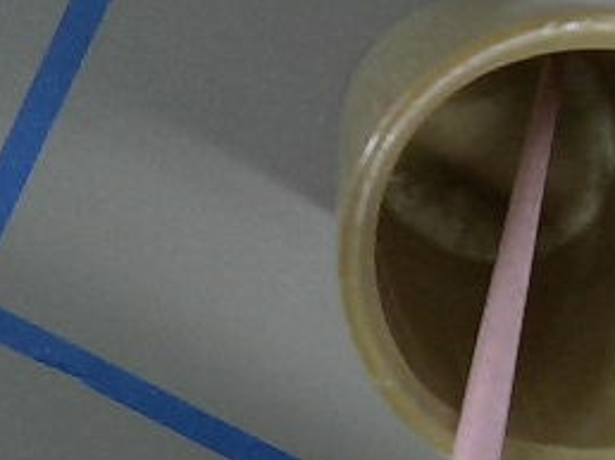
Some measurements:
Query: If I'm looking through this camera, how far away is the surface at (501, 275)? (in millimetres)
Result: 210 millimetres.
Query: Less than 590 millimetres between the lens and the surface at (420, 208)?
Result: Yes.
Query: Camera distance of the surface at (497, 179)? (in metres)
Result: 0.291 metres.
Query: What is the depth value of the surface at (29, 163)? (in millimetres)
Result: 306 millimetres.
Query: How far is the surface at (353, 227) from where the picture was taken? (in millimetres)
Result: 179 millimetres.
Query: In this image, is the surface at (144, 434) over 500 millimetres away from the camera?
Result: No.
